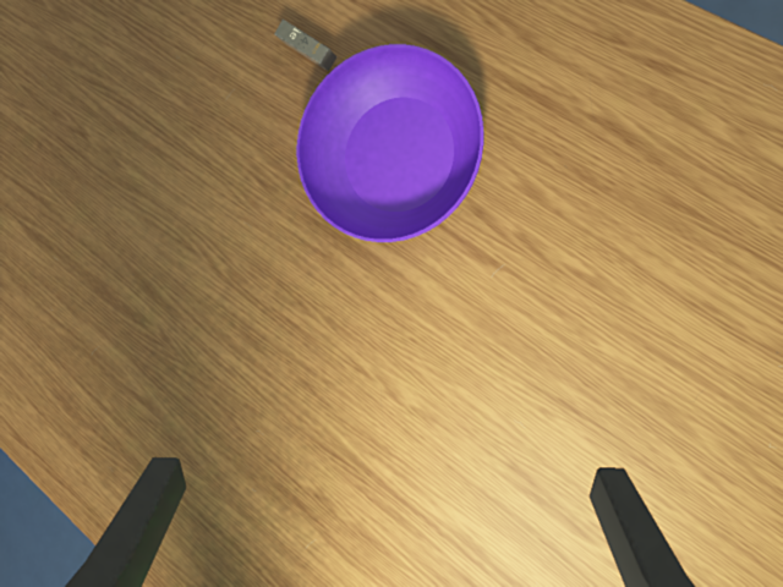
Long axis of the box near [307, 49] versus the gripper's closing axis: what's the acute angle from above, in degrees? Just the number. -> 34
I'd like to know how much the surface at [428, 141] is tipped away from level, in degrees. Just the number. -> 0
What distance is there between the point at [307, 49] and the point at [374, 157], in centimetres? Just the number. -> 10.9
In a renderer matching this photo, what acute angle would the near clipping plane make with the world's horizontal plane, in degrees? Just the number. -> 17
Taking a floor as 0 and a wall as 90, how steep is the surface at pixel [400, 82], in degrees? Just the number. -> 38
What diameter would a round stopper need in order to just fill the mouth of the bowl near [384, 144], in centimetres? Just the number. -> 14.7
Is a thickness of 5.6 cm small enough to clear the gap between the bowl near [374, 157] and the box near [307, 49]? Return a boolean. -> False
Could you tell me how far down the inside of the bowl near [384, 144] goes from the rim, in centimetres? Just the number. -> 3.5
